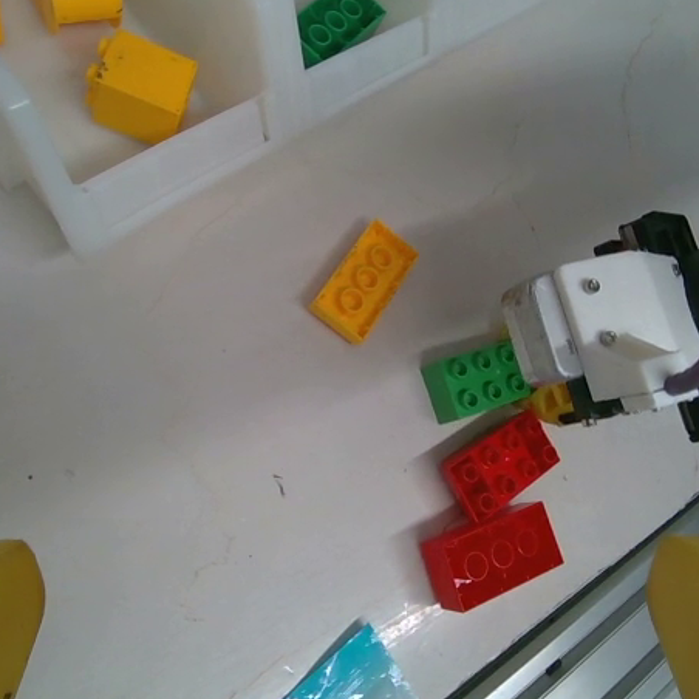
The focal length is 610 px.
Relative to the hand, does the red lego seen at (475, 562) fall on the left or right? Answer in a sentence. Relative to my fingers, the red lego seen at (475, 562) is on my right.
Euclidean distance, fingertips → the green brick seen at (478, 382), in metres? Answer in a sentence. The distance from the fingertips to the green brick seen at (478, 382) is 0.227 m.
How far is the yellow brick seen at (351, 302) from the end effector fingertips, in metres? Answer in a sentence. The gap from the gripper tips to the yellow brick seen at (351, 302) is around 0.223 m.
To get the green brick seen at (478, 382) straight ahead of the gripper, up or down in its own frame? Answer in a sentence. For pointing at the green brick seen at (478, 382), the required vertical shift in gripper coordinates is down.
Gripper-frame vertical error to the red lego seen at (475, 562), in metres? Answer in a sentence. The TCP, moving up or down in the end effector's frame to center on the red lego seen at (475, 562), needs to go 0.141 m down.
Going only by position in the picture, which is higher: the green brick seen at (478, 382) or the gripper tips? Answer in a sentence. The green brick seen at (478, 382) is higher in the picture.
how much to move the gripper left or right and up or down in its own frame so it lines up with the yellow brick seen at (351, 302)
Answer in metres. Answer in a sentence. The sideways and vertical offset from the gripper's axis to the yellow brick seen at (351, 302) is 0.006 m to the right and 0.043 m down.
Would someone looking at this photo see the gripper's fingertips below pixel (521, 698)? No.
